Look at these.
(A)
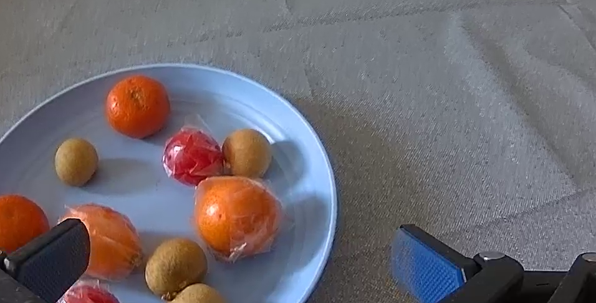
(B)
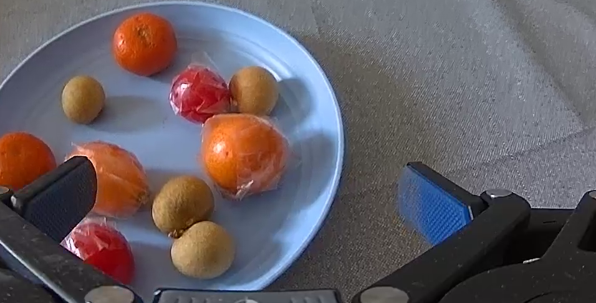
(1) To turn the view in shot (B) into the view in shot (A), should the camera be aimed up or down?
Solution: up
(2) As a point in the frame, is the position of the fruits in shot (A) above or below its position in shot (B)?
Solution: below
